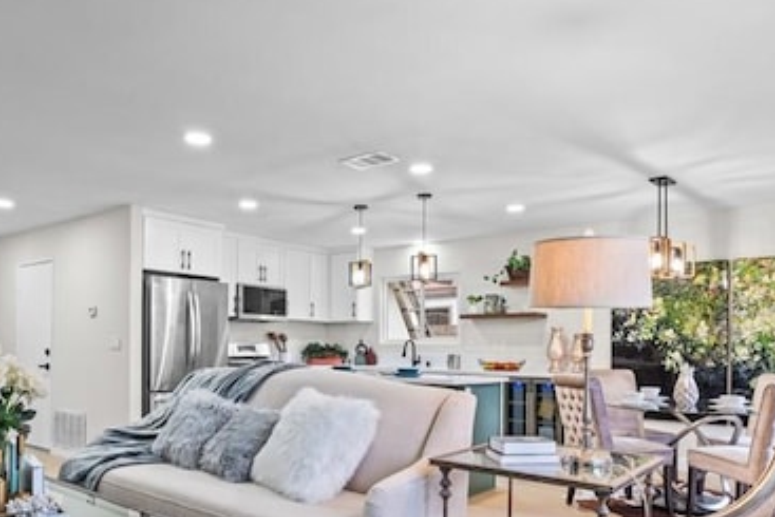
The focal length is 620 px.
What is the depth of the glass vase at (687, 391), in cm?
421.9
